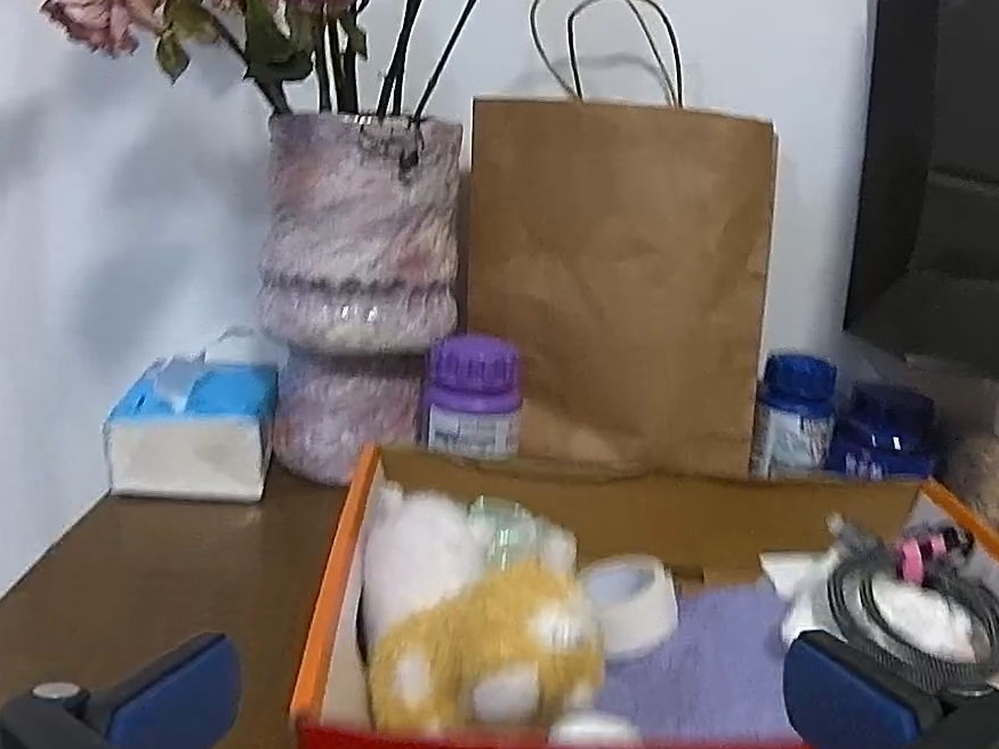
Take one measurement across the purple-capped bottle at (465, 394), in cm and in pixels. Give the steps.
True span: about 6.0 cm
Edges: (424, 392), (521, 399)
Span in the image = sqrt((521 - 424)^2 + (399 - 392)^2) = 97 px
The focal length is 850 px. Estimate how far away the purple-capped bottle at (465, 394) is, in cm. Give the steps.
Depth = focal length * true span / span in the image = 850 * 6.0 / 97 = 52.6 cm
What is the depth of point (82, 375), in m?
0.656
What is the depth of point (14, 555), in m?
0.720
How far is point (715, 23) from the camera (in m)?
0.548
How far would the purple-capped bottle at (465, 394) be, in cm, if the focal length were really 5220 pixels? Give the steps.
Depth = focal length * true span / span in the image = 5220 * 6.0 / 97 = 322.9 cm
